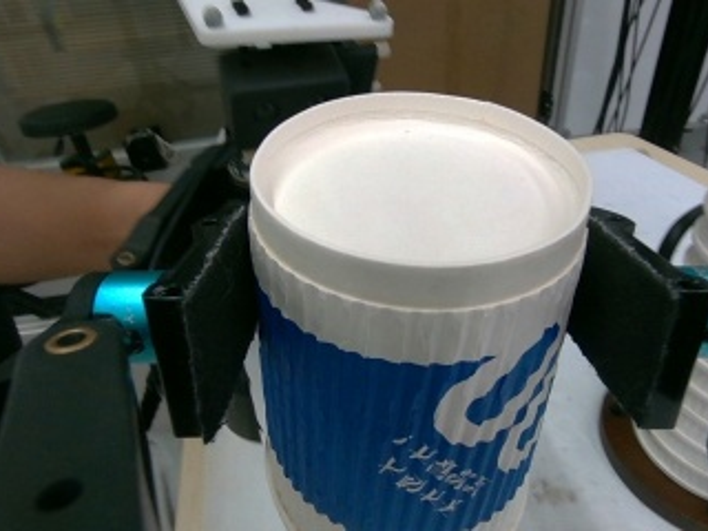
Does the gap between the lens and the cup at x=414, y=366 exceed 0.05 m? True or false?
True.
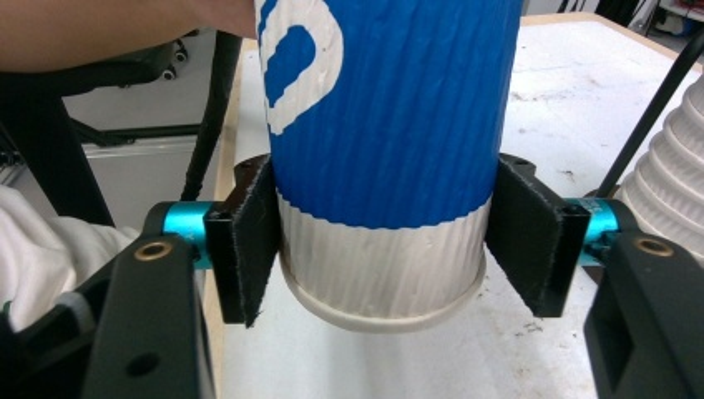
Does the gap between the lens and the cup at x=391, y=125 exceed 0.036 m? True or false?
True.
